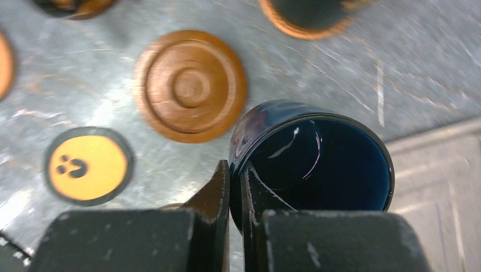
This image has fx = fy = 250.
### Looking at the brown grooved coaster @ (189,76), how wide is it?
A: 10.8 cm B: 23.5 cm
A

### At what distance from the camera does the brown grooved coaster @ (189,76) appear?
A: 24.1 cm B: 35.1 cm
A

